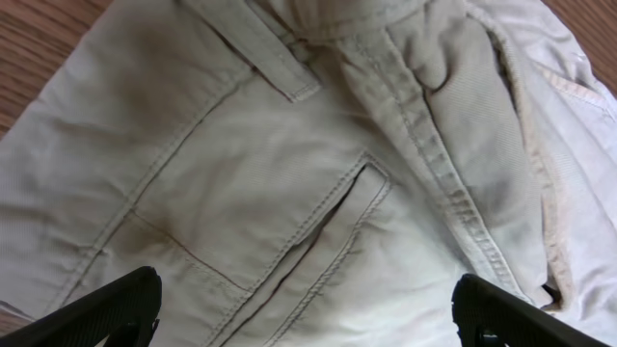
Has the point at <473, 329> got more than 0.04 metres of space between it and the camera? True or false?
True.
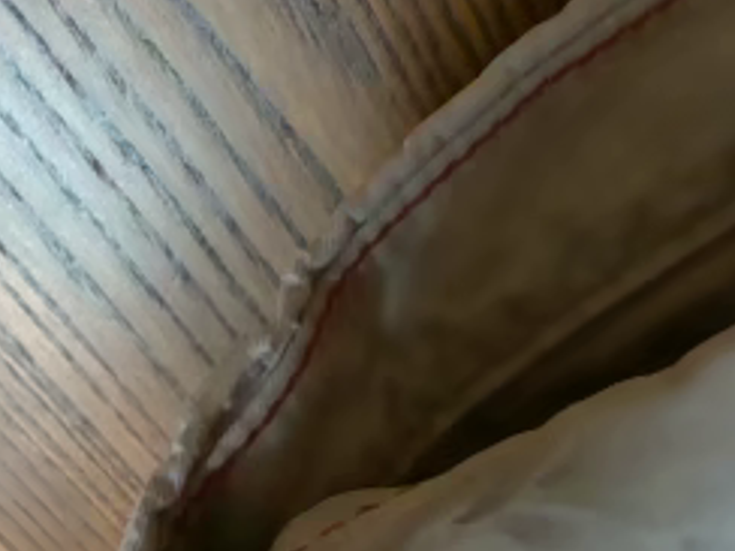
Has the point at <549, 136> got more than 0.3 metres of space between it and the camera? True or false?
False.
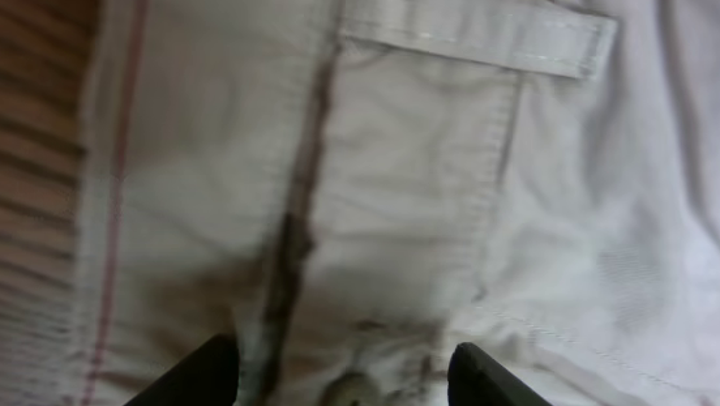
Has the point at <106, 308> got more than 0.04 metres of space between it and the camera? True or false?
True.
